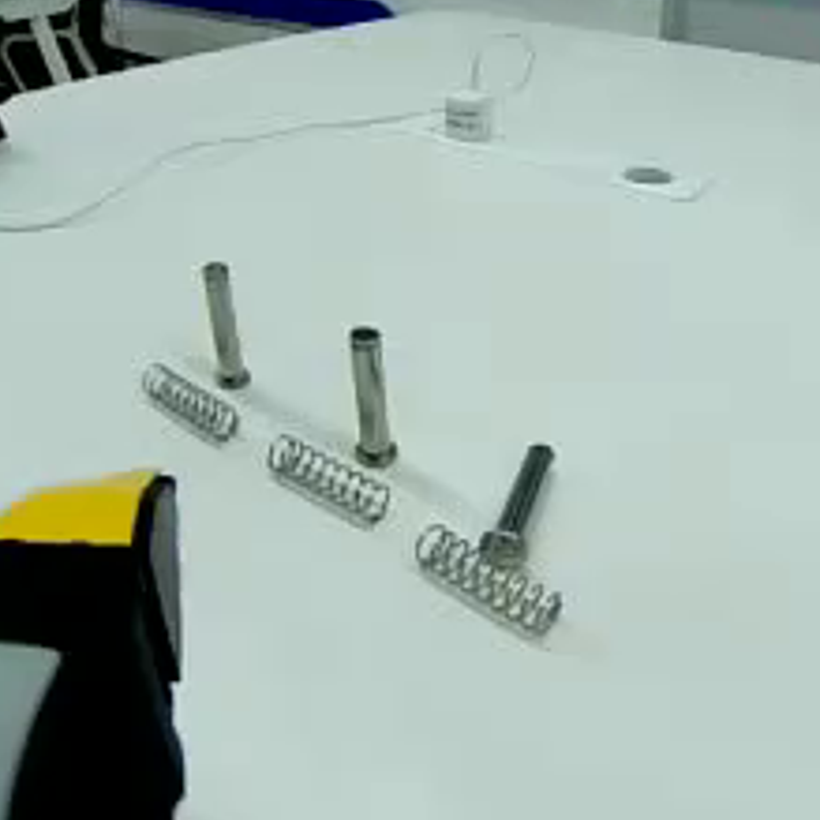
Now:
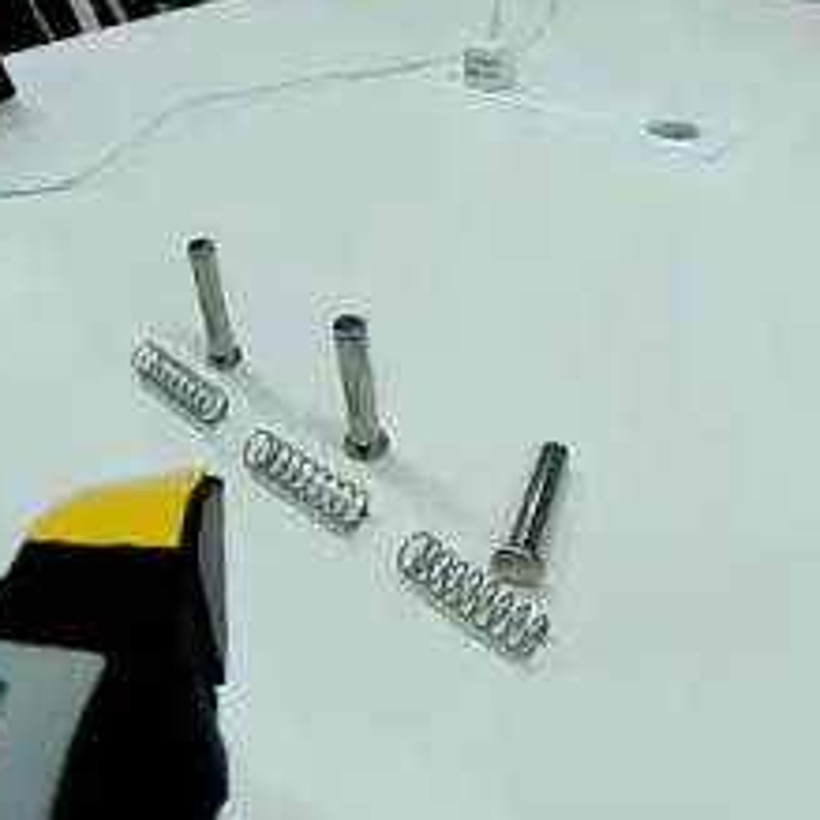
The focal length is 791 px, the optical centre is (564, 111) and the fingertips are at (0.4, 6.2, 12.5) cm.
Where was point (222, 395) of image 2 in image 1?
[233, 411]
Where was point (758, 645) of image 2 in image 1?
[750, 622]
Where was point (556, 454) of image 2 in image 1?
[541, 455]
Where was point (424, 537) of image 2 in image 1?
[439, 529]
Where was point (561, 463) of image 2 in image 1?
[546, 463]
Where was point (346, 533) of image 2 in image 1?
[369, 526]
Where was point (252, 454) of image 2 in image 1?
[276, 458]
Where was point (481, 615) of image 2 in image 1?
[497, 599]
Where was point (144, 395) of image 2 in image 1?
[154, 413]
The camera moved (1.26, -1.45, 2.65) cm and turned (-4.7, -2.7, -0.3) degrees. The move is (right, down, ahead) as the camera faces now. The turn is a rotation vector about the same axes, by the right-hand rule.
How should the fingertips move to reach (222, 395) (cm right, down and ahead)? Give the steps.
In image 1: (233, 411)
Lens distortion: large, but it mostly cancels out here
With the camera's turn undone = (233, 411) rotated by (4.7, 2.7, 0.3) degrees = (283, 333)
Disparity in y = 333 - 395 = -62 px
Pixels from centre = 333 - 111 = 222 px
Depth = (focal length * move down - pixels from centre * move ahead) / disparity = (791 * (-1.45) - 222 * 2.65) / (-62) = (-1146.95 - 588.3) / (-62) = -1735.25 / (-62) = 28.0 cm
Right of the camera ≈ -13.7 cm
Down from the camera ≈ 11.4 cm
Offset = (right, down, depth) - fingertips = (-13.7, 11.4, 28.0) - (0.4, 6.2, 12.5) = (-14.1, 5.2, 15.5) cm
Between the fingers? no
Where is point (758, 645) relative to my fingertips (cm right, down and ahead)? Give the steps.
In image 1: (750, 622)
Lens distortion: too large to triangulate
Estimated depth ≈ 19.0 cm
Right of the camera ≈ 5.7 cm
Down from the camera ≈ 15.8 cm
Offset = (right, down, depth) - fingertips = (5.7, 15.8, 19.0) - (0.4, 6.2, 12.5) = (5.3, 9.6, 6.5) cm
Between the fingers? no
